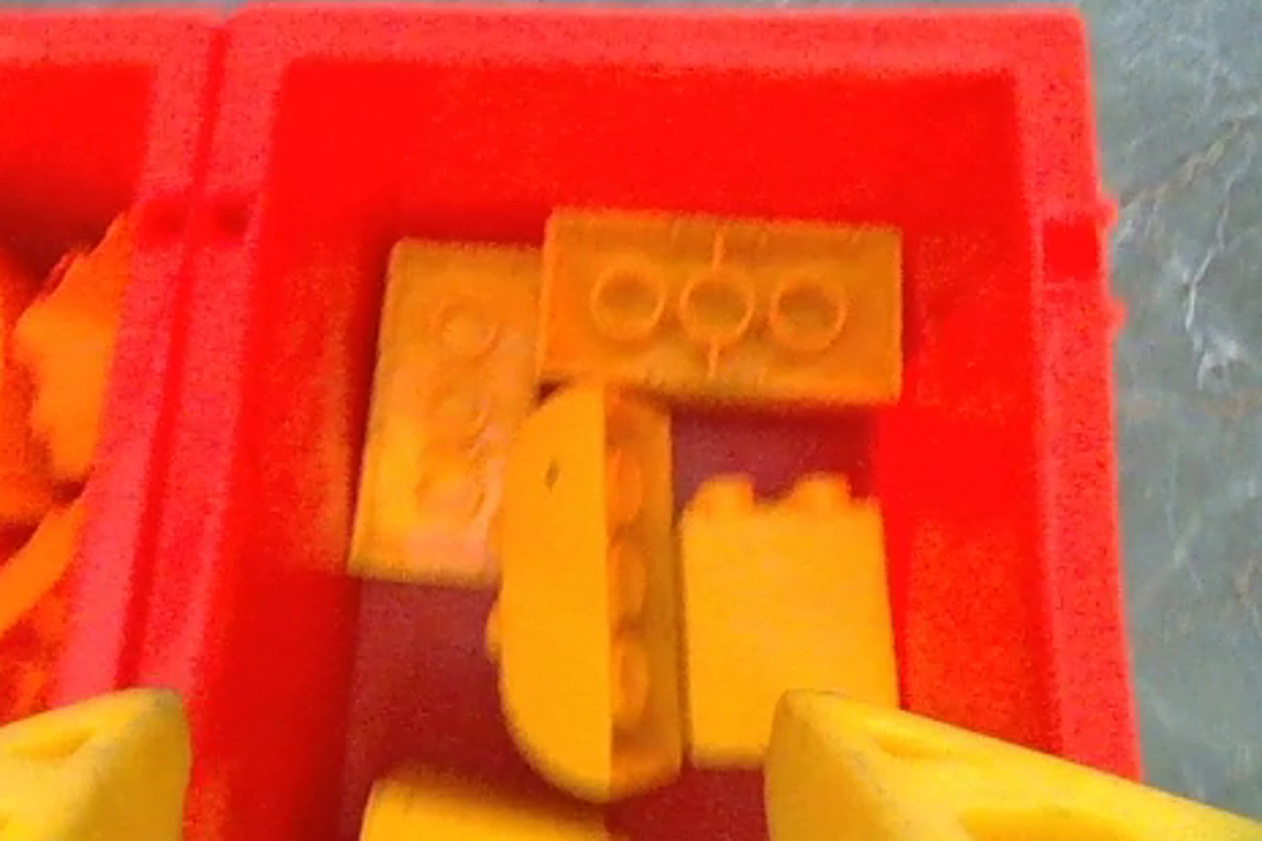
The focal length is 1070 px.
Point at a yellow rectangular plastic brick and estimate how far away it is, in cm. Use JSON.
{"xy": [781, 575], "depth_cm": 17.0}
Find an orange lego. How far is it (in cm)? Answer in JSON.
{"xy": [455, 371], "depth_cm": 20.3}
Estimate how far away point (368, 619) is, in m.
0.206
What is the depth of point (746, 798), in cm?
19.2
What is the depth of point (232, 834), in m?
0.143
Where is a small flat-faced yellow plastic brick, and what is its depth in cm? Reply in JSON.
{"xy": [697, 308], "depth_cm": 19.2}
